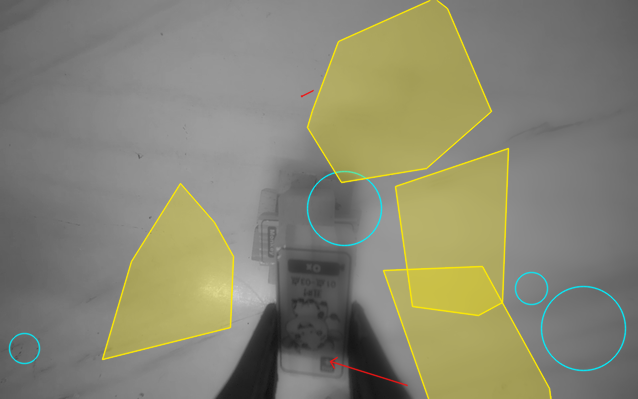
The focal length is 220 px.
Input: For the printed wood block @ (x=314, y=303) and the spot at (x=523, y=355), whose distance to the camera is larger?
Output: Seen from the camera, of the printed wood block @ (x=314, y=303) and the spot at (x=523, y=355) the further one is the spot at (x=523, y=355).
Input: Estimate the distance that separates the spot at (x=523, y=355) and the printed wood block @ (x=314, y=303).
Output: The printed wood block @ (x=314, y=303) lies at a distance from the spot at (x=523, y=355) of about 23.1 centimeters.
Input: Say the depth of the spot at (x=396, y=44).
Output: From the viewpoint of this photo, the spot at (x=396, y=44) is 17.1 centimeters away.
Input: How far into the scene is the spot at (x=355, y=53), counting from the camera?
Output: From the viewpoint of this photo, the spot at (x=355, y=53) is 17.4 centimeters away.
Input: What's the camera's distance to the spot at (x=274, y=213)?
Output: Measured from the camera, the spot at (x=274, y=213) is 14.0 centimeters away.
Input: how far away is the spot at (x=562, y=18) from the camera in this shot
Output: The range from the camera to the spot at (x=562, y=18) is 16.0 centimeters.
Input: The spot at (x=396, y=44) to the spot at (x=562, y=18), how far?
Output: Straight-line distance, the spot at (x=396, y=44) to the spot at (x=562, y=18): 11.6 centimeters.
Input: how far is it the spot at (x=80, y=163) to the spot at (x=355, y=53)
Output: Taking depth into account, the spot at (x=80, y=163) and the spot at (x=355, y=53) are 26.0 centimeters apart.
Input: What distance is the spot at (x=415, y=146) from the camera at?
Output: The camera is separated from the spot at (x=415, y=146) by 17.8 centimeters.
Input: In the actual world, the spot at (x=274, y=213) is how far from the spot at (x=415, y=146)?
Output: The distance separating the spot at (x=274, y=213) and the spot at (x=415, y=146) is roughly 12.2 centimeters.
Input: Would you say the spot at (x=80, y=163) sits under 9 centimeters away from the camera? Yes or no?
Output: No.
